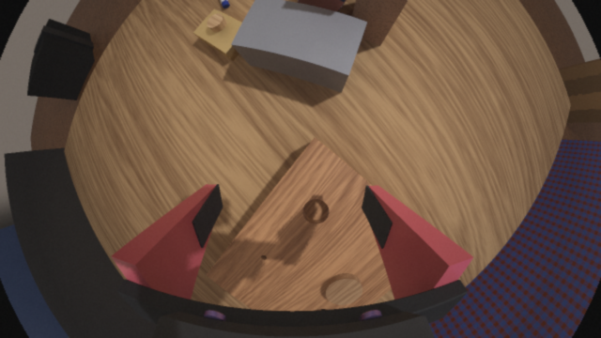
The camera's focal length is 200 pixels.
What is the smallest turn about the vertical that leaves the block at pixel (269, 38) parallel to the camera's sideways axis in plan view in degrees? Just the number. 20
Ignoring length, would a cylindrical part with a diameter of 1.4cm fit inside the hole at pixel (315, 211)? yes
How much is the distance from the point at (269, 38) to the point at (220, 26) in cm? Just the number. 7.8
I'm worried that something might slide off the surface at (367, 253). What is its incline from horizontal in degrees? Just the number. 0
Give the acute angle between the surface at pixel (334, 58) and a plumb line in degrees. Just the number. 90
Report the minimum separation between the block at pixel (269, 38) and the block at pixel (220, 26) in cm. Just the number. 0.9
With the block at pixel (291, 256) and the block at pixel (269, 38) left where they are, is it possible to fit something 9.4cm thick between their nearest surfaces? no
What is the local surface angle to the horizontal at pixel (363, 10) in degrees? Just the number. 90
